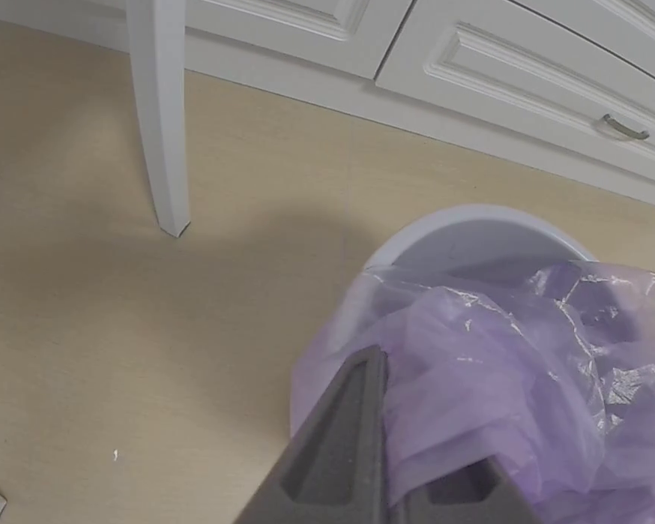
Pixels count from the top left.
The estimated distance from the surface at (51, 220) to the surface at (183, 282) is 16.2 centimeters.
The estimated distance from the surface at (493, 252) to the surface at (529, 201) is 40.4 centimeters.
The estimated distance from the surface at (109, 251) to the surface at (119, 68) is 26.8 centimeters.
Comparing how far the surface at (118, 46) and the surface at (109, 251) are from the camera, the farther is the surface at (118, 46).
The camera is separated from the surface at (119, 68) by 46.8 centimeters.
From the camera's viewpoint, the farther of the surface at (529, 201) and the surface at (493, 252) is the surface at (529, 201).
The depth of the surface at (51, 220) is 38.3 centimeters.
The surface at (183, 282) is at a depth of 40.3 centimeters.
